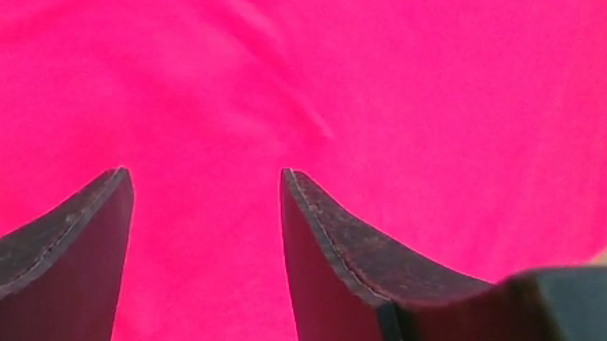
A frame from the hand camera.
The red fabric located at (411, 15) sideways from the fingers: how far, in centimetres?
13.4 cm to the right
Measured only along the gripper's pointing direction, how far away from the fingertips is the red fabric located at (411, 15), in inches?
8.2 in
